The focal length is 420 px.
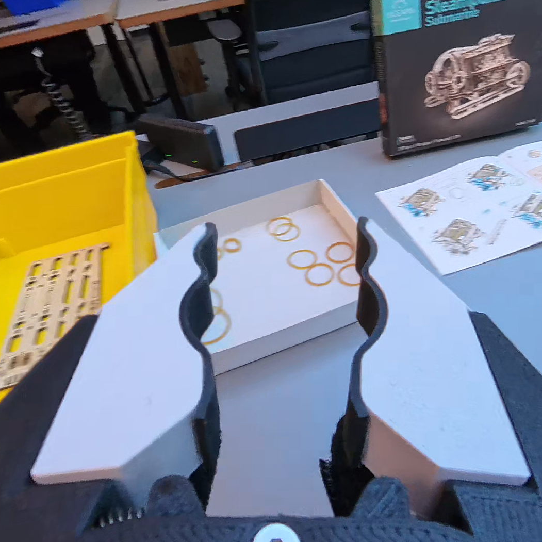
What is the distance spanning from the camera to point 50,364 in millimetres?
83

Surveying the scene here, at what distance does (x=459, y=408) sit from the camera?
0.231 ft

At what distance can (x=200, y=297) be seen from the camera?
0.340 feet

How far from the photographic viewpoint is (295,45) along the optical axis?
138.5 cm

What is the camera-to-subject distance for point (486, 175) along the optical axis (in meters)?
0.444

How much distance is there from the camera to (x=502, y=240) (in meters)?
0.380

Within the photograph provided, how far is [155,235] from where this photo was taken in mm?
423

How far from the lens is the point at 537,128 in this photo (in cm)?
50.4
